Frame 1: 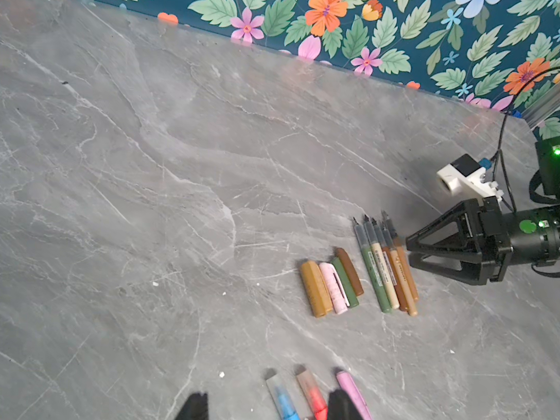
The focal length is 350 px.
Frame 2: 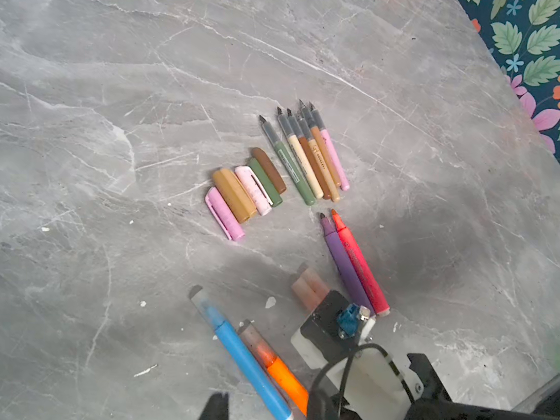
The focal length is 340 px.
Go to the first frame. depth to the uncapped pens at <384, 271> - 439 mm
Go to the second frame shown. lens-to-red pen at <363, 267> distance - 384 mm
